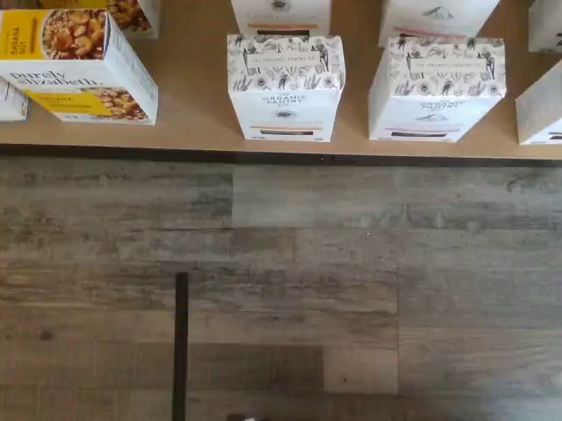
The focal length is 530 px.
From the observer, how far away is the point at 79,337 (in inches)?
30.74

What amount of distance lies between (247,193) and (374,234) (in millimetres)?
202

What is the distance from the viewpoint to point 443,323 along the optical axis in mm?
769

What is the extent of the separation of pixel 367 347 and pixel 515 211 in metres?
0.298

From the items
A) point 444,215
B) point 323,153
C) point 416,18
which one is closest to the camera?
point 416,18

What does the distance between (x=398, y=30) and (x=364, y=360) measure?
1.499 ft

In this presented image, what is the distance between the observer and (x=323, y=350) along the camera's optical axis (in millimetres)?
768

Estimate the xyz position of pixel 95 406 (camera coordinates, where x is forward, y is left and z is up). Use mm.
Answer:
(766, 277, -268)

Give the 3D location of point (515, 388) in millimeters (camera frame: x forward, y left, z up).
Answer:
(754, -322, -239)

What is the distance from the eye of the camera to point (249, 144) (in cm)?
74.1

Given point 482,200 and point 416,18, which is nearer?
point 416,18

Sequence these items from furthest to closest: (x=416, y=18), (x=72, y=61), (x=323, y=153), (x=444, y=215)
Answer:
(x=444, y=215) → (x=323, y=153) → (x=416, y=18) → (x=72, y=61)

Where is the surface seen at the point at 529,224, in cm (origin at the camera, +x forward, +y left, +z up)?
(78.7, -35.5, -0.7)

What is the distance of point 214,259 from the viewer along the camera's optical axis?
791 mm

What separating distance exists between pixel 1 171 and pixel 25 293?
0.192 meters

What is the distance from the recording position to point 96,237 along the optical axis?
0.801m

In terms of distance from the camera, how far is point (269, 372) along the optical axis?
766mm

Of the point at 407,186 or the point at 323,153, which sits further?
the point at 407,186

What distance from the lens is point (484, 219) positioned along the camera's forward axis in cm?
79.0

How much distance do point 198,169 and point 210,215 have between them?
2.91 inches

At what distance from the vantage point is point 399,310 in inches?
30.43

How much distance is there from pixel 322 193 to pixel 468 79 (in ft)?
0.986

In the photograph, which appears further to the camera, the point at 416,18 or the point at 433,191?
the point at 433,191
